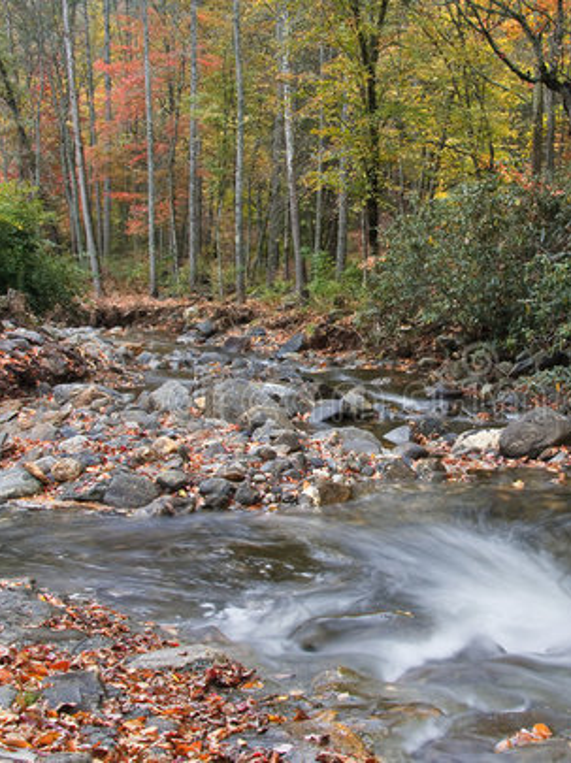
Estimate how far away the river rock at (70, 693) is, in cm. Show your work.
Edge pixels: (42, 690), (104, 690)
True size: about 28.1 cm
Size in the image = 104 - 42 = 62 px
Focal length: about 730 px
Depth = focal length * true size / size in the image = 730 * 28.1 / 62 = 330.9 cm
